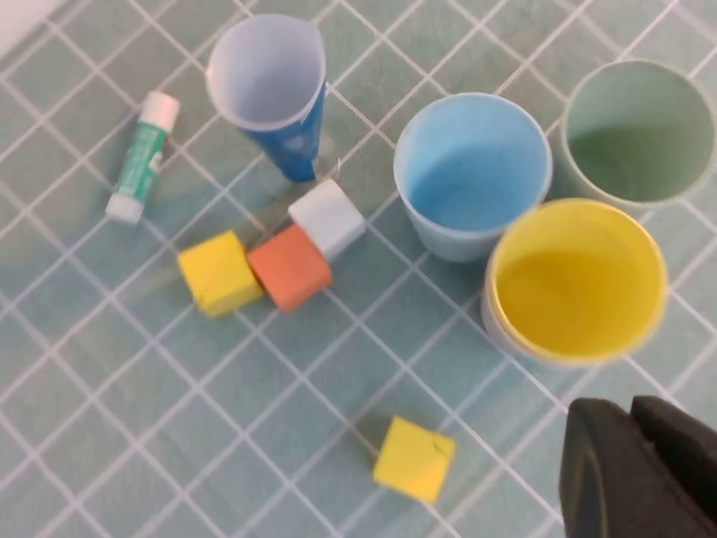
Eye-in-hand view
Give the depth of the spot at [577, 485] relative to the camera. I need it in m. 0.107 metres.
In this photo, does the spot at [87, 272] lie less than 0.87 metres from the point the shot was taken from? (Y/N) Y.
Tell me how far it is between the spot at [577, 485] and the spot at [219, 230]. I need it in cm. 35.2 centimetres.
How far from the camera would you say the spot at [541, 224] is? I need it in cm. 33.5 centimetres.
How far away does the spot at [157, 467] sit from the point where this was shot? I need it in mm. 403 millimetres.
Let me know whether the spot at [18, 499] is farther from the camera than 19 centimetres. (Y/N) Y.
